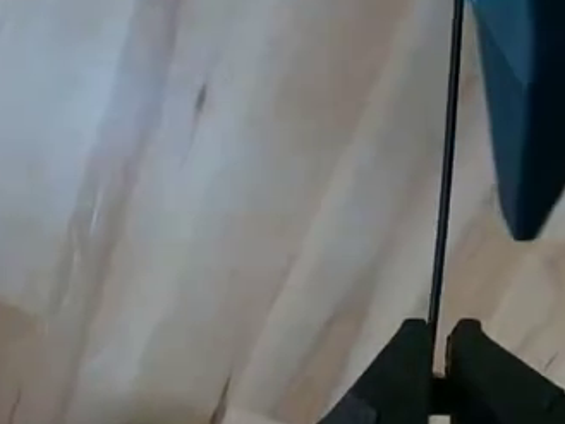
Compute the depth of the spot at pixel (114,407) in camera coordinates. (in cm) 26.1 centimeters.
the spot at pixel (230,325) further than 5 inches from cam Yes.
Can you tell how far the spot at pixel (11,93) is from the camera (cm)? 22.4 centimeters.
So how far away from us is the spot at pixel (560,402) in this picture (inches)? 2.5 inches.
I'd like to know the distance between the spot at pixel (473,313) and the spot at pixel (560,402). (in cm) 17.6 centimeters.
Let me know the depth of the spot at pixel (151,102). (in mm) 220 millimeters.
